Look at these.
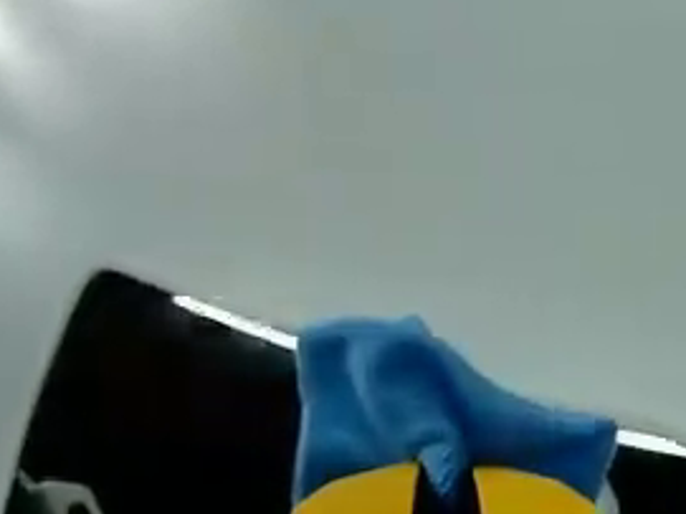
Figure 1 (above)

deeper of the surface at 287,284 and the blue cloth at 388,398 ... the surface at 287,284
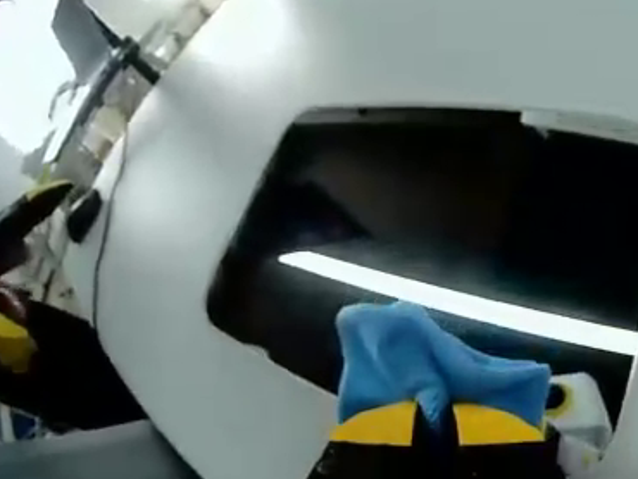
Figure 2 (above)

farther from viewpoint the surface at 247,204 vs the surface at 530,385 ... the surface at 247,204
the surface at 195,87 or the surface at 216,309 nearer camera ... the surface at 216,309
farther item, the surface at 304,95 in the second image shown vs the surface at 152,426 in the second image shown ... the surface at 304,95 in the second image shown
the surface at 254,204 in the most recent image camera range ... 23.6cm
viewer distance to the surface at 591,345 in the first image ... 13.4cm
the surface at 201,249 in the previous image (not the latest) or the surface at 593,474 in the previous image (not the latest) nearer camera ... the surface at 593,474 in the previous image (not the latest)
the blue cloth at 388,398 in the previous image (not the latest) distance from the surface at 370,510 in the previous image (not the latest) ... 3.2cm
